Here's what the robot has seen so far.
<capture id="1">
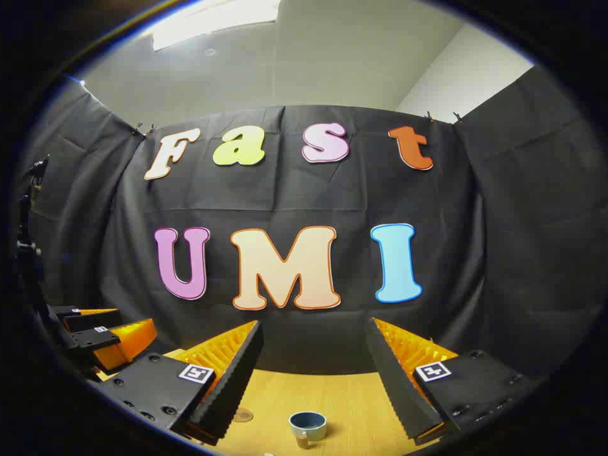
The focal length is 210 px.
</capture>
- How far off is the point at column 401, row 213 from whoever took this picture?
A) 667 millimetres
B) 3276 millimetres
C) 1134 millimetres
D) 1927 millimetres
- A) 667 millimetres
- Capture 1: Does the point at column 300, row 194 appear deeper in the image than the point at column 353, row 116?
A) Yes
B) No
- B) No
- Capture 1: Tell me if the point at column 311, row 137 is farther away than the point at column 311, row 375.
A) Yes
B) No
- A) Yes
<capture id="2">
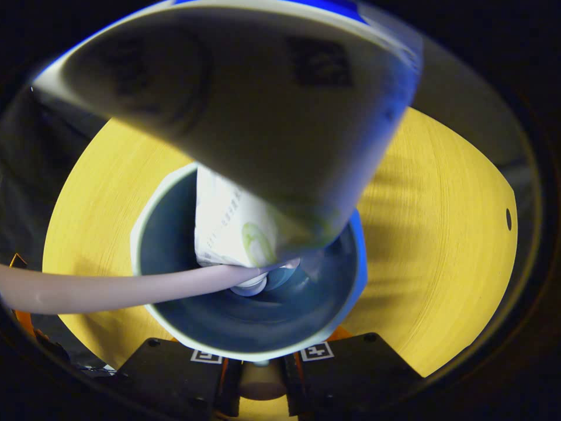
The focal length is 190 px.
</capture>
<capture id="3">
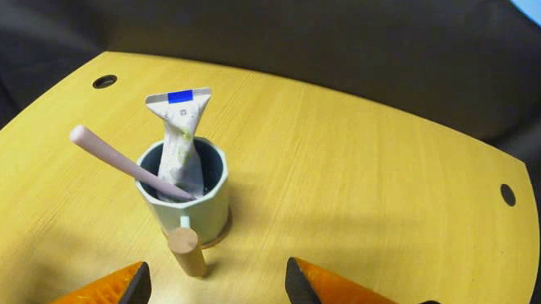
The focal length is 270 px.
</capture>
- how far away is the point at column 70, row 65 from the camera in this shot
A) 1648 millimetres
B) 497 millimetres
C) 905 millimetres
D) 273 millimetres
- B) 497 millimetres
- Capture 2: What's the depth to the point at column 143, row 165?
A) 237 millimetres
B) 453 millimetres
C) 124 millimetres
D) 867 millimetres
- A) 237 millimetres
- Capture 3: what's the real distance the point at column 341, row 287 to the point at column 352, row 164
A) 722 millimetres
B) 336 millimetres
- B) 336 millimetres
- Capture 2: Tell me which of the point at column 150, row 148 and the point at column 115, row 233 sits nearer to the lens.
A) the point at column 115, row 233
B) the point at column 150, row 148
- A) the point at column 115, row 233
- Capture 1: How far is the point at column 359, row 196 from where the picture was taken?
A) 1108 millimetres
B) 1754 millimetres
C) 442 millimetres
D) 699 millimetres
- D) 699 millimetres
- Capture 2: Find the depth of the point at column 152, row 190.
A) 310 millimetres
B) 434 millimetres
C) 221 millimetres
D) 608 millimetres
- C) 221 millimetres
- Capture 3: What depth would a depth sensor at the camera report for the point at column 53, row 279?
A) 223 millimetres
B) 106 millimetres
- A) 223 millimetres
